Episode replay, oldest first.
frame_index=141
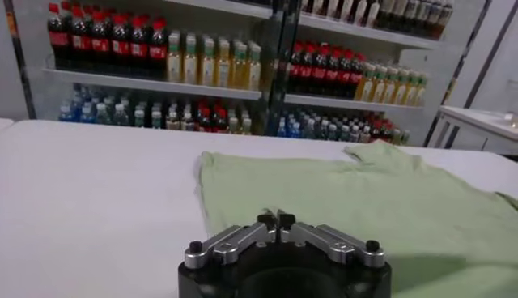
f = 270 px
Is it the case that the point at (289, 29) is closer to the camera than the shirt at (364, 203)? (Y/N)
N
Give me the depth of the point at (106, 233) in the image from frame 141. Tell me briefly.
It's 11.4 in away.
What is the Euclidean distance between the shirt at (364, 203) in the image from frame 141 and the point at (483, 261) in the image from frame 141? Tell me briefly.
Somewhere around 6.3 in.
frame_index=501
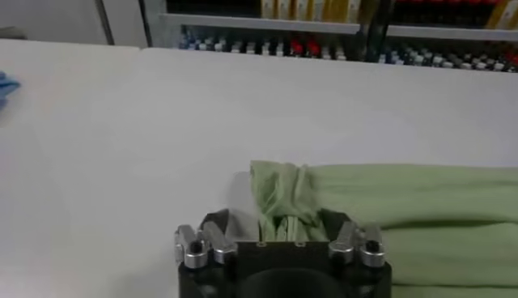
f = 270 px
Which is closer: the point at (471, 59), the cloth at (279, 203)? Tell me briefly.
That would be the cloth at (279, 203).
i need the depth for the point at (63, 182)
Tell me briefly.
10.6 in or so.
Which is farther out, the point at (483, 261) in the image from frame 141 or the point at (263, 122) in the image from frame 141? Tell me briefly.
My answer is the point at (263, 122) in the image from frame 141.
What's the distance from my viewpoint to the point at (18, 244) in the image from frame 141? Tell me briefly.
About 10.2 in from the camera.
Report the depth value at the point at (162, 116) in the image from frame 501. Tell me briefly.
The camera is 14.6 in from the point at (162, 116) in the image from frame 501.
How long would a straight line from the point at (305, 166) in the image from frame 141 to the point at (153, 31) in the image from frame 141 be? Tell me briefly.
It's about 37.4 in.
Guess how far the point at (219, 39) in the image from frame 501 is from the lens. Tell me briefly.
It's roughly 52.9 in from the lens.
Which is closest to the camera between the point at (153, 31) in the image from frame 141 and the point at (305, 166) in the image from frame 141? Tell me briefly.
Closer: the point at (305, 166) in the image from frame 141
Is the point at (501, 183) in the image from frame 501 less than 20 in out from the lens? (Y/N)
Y
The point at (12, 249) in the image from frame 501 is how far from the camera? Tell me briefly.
Its depth is about 8.3 in.
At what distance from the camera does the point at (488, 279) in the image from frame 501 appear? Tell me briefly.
That's 8.0 in.
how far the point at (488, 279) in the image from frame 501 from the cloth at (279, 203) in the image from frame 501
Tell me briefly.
Just about 6.7 in.
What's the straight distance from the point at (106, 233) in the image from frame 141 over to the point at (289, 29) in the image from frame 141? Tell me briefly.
Around 41.1 in, point to point.
